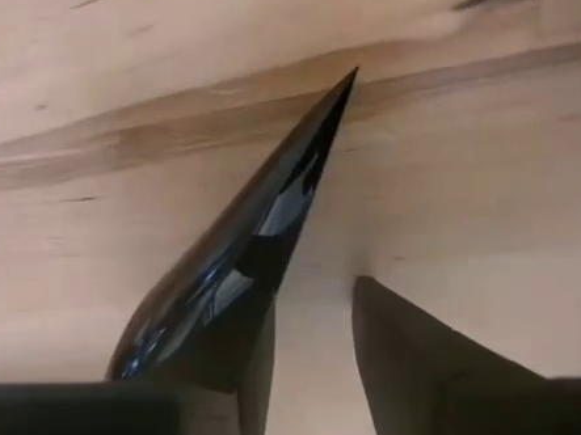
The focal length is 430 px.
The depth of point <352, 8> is 8.1 cm.
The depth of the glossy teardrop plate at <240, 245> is 8.5 cm.
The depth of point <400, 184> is 9.7 cm.
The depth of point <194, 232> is 10.6 cm.
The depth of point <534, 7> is 8.0 cm.
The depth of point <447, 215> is 10.1 cm.
